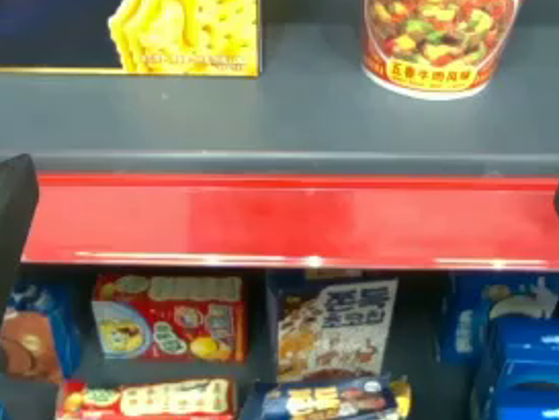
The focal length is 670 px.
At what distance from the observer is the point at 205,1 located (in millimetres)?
298

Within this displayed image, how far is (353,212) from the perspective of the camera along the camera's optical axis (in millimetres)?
278

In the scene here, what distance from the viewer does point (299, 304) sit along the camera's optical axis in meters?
0.530

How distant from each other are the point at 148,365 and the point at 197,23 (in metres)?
0.392

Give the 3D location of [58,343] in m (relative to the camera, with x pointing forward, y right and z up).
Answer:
(0.588, -0.198, -0.119)

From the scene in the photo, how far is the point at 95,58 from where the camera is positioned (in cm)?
31.7

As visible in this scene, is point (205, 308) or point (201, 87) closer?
point (201, 87)

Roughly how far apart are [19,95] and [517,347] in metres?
0.429

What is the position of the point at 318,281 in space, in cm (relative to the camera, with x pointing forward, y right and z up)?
(52.4, 2.9, -5.6)

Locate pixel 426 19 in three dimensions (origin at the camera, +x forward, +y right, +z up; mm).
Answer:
(290, 62, 81)

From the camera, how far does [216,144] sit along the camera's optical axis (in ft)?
0.915

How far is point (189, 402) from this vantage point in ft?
1.846

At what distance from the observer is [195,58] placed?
31.6 cm

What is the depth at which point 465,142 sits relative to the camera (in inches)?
11.19

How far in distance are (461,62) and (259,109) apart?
0.300ft

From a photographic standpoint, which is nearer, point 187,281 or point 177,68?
point 177,68

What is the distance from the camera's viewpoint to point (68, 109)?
0.299 meters

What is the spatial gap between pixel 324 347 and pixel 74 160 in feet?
1.136

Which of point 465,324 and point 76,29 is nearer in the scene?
point 76,29

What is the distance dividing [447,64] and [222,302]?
1.103 feet

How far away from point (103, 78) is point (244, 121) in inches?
3.09
